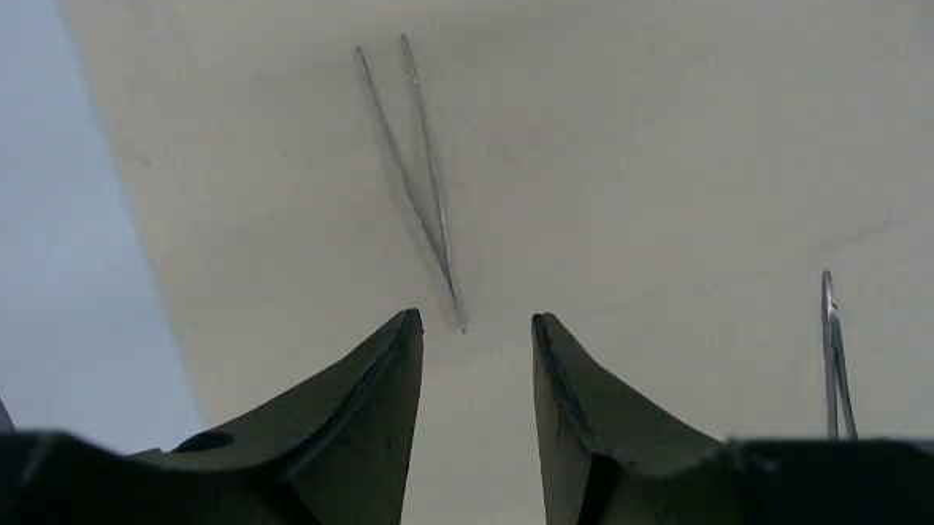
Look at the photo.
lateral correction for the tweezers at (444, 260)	left
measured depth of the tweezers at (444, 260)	11.8 in
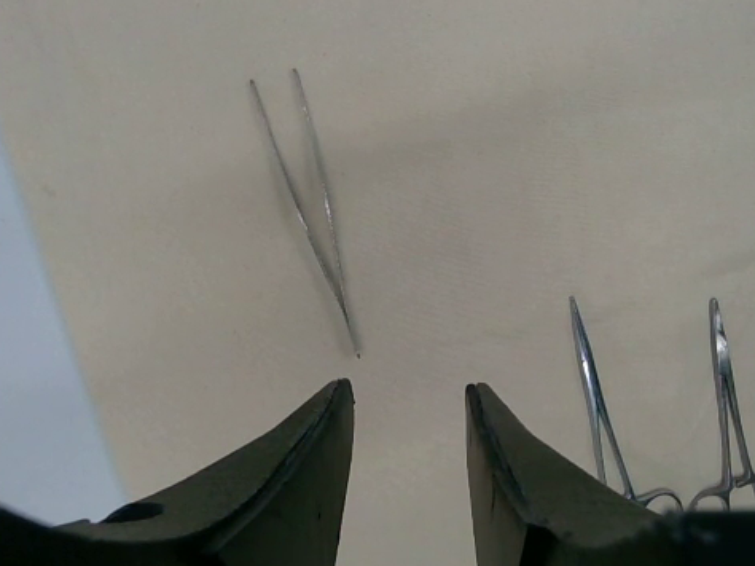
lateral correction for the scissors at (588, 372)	right
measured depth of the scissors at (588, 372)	13.3 in
